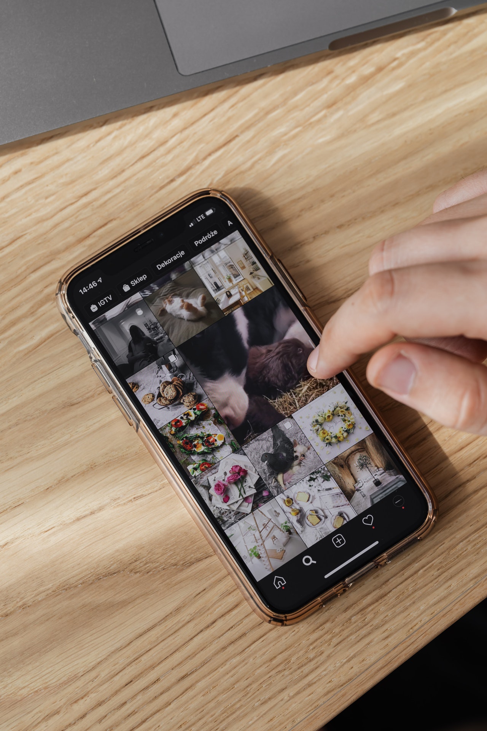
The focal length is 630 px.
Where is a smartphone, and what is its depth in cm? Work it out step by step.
Location: (246, 406)
Endpoints: (129, 233), (357, 575)
Size in the image = √((357 - 129)² + (575 - 233)²) = 411 px
Real size ≈ 14.4 cm
Depth = focal length · real size / size in the image = 630 · 14.4 / 411 = 22.1 cm
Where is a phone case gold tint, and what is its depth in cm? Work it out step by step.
Location: (167, 464)
Endpoints: (117, 242), (342, 590)
Size in the image = √((342 - 117)² + (590 - 242)²) = 414 px
Real size ≈ 14.5 cm
Depth = focal length · real size / size in the image = 630 · 14.5 / 414 = 22.1 cm
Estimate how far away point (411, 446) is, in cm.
22.9
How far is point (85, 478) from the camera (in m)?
0.224
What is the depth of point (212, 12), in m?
0.216
